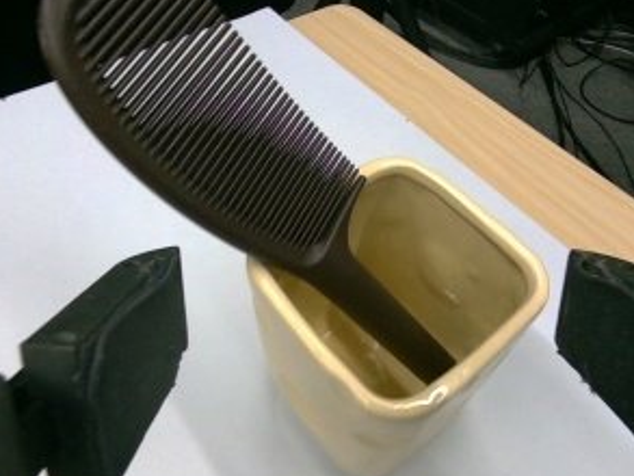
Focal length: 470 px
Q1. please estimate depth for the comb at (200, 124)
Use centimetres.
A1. 12.9

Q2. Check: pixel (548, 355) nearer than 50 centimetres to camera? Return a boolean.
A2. true

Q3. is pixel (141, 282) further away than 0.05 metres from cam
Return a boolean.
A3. true

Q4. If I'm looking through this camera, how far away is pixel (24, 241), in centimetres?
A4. 29.6

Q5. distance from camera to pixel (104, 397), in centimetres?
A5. 6.4

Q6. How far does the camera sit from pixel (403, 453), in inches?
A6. 6.6

